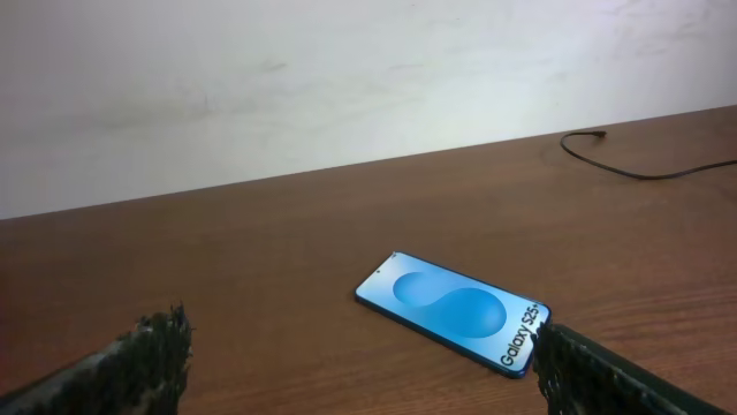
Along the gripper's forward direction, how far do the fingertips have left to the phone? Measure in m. 0.172 m
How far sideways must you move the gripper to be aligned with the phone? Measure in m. right 0.084 m
